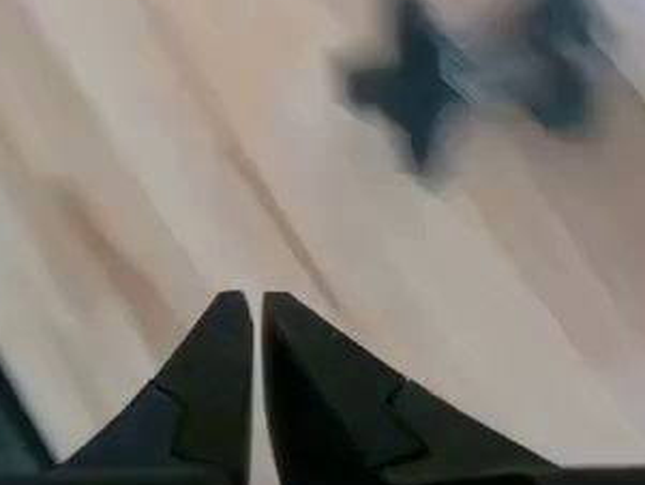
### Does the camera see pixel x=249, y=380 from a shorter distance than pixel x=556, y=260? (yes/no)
Yes.

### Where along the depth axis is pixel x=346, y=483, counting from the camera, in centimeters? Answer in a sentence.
From the viewpoint of this photo, pixel x=346, y=483 is 7.1 cm away.

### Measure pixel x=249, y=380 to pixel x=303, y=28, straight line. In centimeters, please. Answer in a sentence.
The vector from pixel x=249, y=380 to pixel x=303, y=28 has a length of 12.9 cm.

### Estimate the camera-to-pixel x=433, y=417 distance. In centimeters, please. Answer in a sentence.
The camera sees pixel x=433, y=417 at a depth of 7.2 cm.

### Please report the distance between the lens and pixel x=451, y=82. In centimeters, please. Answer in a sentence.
The distance between the lens and pixel x=451, y=82 is 16.7 cm.

